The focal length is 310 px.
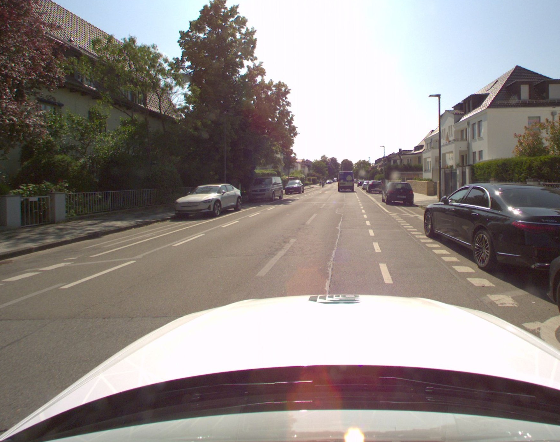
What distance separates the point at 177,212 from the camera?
14350mm

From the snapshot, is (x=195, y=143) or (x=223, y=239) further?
(x=195, y=143)

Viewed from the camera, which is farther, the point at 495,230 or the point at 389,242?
the point at 389,242

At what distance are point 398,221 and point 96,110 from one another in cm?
1734

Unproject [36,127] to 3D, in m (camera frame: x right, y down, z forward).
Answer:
(-7.91, -3.13, 11.35)

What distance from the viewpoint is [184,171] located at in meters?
23.2

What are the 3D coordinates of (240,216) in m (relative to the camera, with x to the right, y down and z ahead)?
(-1.59, -0.26, 14.01)

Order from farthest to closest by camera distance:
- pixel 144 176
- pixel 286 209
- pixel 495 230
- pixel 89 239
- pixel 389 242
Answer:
pixel 144 176 → pixel 286 209 → pixel 89 239 → pixel 389 242 → pixel 495 230

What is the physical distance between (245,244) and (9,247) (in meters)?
5.55

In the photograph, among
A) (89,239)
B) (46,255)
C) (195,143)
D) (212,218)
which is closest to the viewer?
(46,255)

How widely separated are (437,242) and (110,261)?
7072mm

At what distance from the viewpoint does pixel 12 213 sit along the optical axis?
1161 centimetres

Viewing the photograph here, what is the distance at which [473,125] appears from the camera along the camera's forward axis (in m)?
28.7

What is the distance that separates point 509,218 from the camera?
4.31 m

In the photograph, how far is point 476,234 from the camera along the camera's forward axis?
5.18m

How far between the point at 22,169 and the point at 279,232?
12.8 m

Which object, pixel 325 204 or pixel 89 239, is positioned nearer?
pixel 89 239

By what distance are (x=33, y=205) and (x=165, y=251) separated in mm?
9832

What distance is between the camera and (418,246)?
676cm

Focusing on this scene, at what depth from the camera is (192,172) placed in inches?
916

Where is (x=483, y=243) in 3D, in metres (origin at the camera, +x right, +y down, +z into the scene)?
(3.44, 0.40, 4.86)

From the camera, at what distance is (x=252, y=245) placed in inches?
298

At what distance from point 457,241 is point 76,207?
48.4 ft
